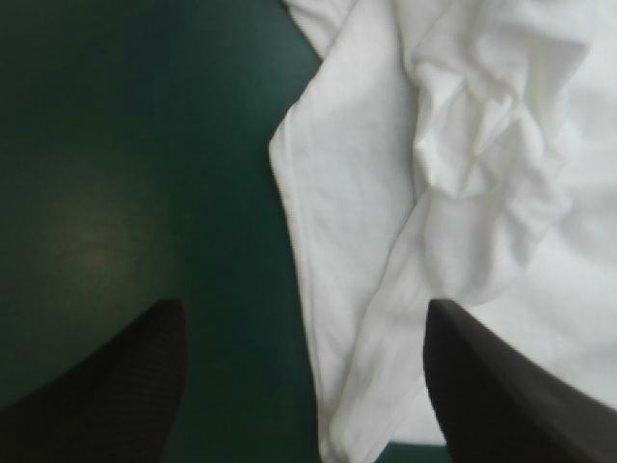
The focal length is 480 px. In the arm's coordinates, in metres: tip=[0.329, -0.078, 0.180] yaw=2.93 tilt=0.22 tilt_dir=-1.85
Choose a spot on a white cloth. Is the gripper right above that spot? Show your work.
White cloth: pixel (444, 163)
Going straight down, the gripper lands at: (304, 248)
Gap right in the picture ~ 0.059 m
Gap up in the picture ~ 0.037 m
Picture right, in the arm's axes = (cos(yaw), sin(yaw)) = (cos(2.93), sin(2.93)) = (-0.978, 0.210)
Picture up, in the arm's axes = (-sin(yaw), cos(yaw)) = (-0.210, -0.978)
Move = gap right * picture right + gap up * picture up = 0.059 * (-0.978, 0.210) + 0.037 * (-0.210, -0.978) = (-0.065, -0.024) m
Goal = tip + move = (0.329, -0.078) + (-0.065, -0.024) = (0.264, -0.102) m
Length of the move = sqrt((-0.065)**2 + (-0.024)**2) = 0.069 m
Lined up (within 0.02 m)? 0.069 >= 0.02, so no
